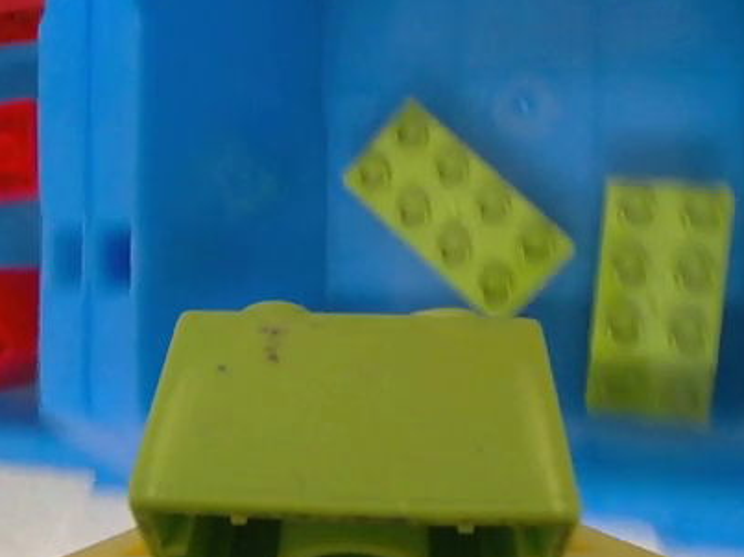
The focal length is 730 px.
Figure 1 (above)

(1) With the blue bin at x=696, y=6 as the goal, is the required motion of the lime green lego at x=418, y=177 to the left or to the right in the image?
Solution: Right
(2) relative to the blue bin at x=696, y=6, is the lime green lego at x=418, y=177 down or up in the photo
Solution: Down
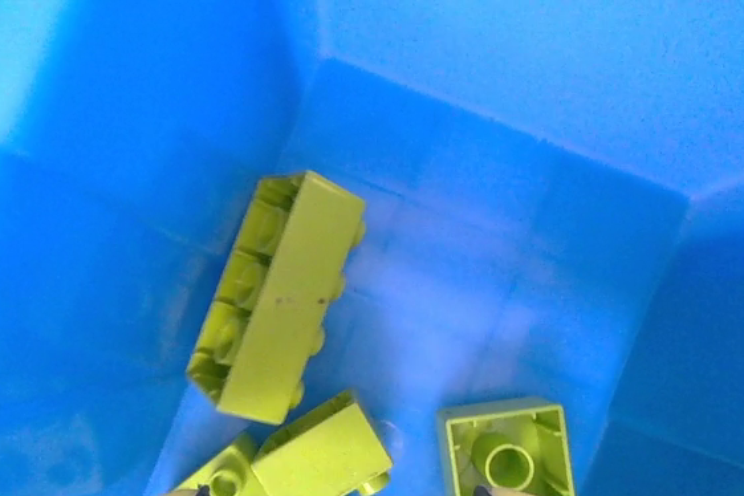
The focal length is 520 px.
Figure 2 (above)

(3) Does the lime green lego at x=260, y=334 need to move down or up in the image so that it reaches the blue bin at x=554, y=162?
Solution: Up
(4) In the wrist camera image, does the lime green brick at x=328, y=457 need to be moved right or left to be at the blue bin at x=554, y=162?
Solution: Right
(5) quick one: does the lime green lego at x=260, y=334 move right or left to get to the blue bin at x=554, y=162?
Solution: Right
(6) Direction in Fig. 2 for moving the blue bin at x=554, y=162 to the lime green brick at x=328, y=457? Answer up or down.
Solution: Down
